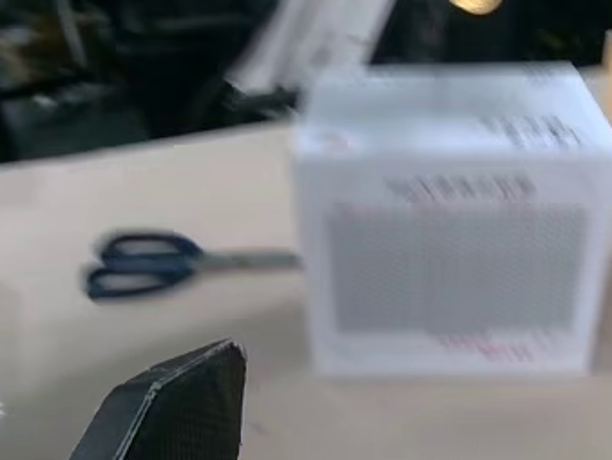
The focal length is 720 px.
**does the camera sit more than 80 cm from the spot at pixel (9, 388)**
no

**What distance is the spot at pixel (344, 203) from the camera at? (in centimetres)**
Looks like 36.3 cm.

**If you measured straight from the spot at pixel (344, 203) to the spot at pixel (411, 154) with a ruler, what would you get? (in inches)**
1.7 in or so.

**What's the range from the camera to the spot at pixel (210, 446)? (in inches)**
The camera is 3.5 in from the spot at pixel (210, 446).

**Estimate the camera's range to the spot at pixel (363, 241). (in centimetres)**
About 37.0 cm from the camera.

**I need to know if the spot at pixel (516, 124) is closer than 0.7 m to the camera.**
yes

